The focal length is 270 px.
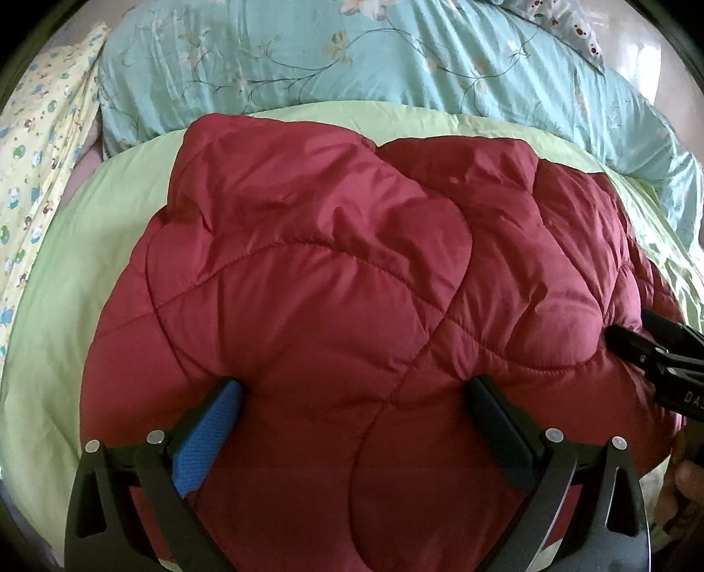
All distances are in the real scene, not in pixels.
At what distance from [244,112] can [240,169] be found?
46.9 centimetres

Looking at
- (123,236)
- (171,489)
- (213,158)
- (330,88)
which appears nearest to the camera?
(171,489)

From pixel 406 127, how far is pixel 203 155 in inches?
16.52

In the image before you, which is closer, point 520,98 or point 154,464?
point 154,464

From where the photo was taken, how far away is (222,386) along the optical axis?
97 mm

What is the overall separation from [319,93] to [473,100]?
37.3 centimetres

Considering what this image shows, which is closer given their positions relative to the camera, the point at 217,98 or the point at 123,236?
the point at 123,236

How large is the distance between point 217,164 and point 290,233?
0.075 metres

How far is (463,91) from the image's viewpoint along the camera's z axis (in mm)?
478

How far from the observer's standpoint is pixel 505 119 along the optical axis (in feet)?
1.727

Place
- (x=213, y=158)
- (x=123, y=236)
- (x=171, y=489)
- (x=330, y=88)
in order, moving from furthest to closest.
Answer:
(x=330, y=88) > (x=123, y=236) > (x=213, y=158) > (x=171, y=489)

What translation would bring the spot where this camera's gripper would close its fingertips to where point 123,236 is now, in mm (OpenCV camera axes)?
(-327, -120, 166)

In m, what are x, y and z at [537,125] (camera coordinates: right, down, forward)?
(0.524, -0.473, 0.524)

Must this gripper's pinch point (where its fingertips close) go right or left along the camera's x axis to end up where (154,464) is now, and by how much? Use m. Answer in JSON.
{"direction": "left", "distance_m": 0.054}

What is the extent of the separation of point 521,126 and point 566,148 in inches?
6.02

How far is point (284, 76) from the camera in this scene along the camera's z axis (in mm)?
392

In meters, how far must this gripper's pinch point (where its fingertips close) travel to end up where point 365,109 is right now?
0.491

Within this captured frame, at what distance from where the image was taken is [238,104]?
44.2 cm

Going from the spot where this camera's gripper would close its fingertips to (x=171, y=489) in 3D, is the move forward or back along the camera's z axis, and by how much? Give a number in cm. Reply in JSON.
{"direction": "back", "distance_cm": 8.6}

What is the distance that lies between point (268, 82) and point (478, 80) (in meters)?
0.477

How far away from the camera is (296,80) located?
1.309 feet

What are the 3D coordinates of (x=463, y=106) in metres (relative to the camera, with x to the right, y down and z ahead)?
(0.273, -0.453, 0.508)

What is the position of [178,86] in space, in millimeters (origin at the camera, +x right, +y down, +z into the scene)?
(-386, -472, 398)

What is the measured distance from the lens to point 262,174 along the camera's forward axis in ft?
0.472

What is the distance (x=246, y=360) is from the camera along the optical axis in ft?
0.378

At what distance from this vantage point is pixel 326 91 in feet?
1.358

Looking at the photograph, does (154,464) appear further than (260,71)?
No
